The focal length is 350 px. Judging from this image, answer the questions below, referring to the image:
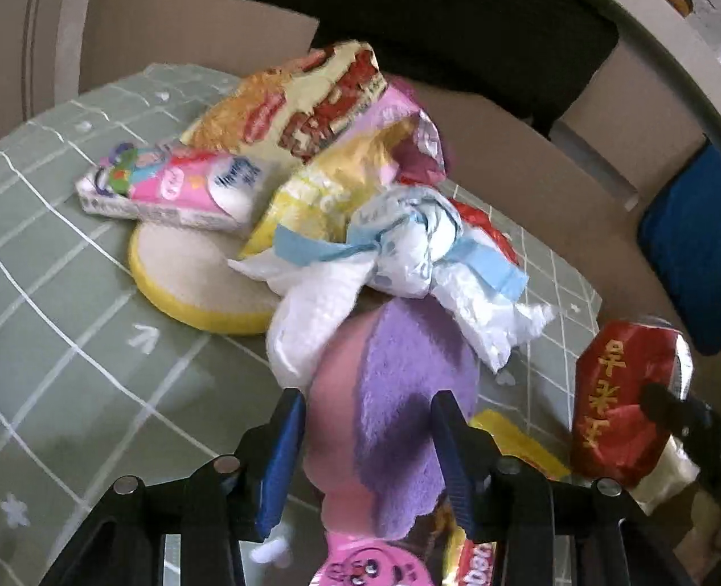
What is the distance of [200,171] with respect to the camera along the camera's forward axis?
0.153 meters

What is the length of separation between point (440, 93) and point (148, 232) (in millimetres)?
321

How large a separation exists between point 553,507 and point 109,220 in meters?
0.227

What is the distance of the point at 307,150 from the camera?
19.3cm

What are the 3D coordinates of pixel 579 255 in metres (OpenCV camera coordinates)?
(0.281, -0.051, 0.387)

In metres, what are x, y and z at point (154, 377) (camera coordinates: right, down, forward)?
(-0.085, 0.034, 0.123)

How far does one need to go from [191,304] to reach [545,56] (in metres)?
0.370

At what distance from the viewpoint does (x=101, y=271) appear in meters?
0.139

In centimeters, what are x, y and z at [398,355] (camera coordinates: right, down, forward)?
(1.2, 2.0, 11.3)

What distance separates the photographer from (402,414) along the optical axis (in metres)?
0.106

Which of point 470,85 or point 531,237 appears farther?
point 531,237

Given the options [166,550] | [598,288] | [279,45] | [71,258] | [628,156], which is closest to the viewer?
[166,550]

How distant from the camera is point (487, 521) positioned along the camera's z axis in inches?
2.39

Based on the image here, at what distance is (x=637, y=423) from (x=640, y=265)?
31.2 cm

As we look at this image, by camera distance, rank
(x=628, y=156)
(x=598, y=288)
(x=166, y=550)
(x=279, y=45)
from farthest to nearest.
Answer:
(x=598, y=288), (x=279, y=45), (x=628, y=156), (x=166, y=550)

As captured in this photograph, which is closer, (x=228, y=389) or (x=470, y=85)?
(x=228, y=389)

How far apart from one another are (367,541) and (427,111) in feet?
1.266

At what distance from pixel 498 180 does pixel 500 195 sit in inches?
0.78

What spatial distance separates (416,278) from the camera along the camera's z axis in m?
0.120

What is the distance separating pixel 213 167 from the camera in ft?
0.517

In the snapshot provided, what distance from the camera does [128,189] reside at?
0.143 meters

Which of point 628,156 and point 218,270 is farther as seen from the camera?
point 628,156

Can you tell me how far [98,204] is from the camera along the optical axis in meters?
0.146
